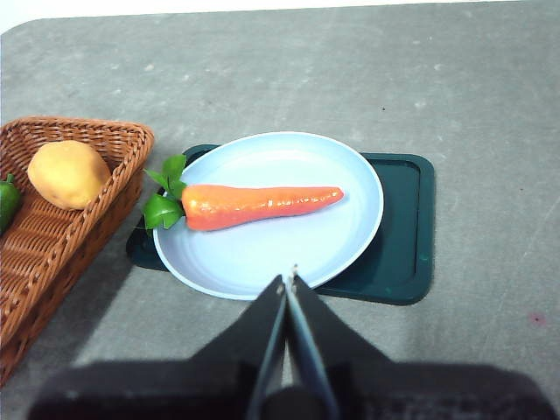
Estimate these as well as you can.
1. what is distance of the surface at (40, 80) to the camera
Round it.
About 25 inches from the camera.
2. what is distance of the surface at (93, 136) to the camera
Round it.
About 16 inches from the camera.
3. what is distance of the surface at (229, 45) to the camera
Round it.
About 25 inches from the camera.
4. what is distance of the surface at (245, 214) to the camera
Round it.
About 13 inches from the camera.
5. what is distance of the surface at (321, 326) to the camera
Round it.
About 4 inches from the camera.
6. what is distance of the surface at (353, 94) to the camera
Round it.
About 19 inches from the camera.
